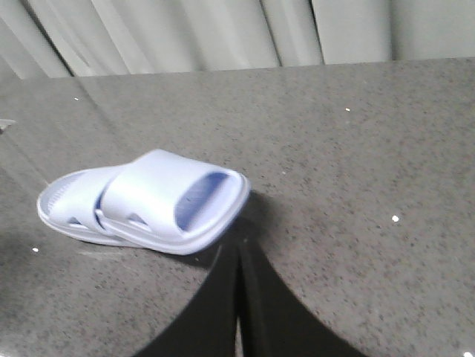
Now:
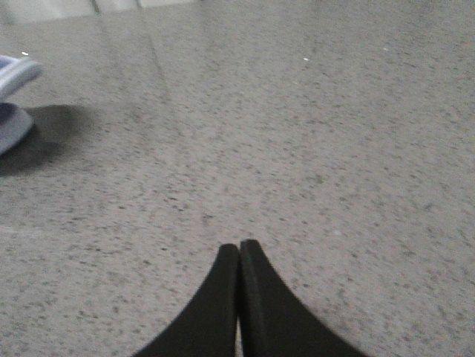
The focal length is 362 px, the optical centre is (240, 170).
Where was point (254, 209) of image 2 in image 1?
out of view
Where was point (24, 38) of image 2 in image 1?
[215, 90]
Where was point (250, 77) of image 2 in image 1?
[458, 200]
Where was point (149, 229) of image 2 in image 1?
out of view
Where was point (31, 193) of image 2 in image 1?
hidden
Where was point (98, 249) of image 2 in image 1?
out of view
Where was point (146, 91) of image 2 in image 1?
[333, 191]
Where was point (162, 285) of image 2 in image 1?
out of view
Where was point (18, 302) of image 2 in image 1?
out of view
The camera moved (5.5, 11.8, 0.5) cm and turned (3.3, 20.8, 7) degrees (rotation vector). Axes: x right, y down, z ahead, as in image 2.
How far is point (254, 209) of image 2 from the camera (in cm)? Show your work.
Match in image 1: out of view, so can't triangulate
Estimated depth ~ 23.2 cm
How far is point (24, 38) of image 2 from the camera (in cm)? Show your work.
Match in image 1: (215, 90)
Lens distortion: small
With the camera's turn undone = (215, 90) rotated by (-3.3, -20.8, -7) degrees = (65, 117)
Disparity in y = 117 - 38 = 79 px
Pixels from centre = 117 - 170 = -53 px
Depth = (focal length * move down - pixels from centre * move ahead) / disparity = (362 * 11.8 - (-53) * 0.5) / 79 = (4271.6 - (-26.5)) / 79 = 4298.1 / 79 = 54.4 cm
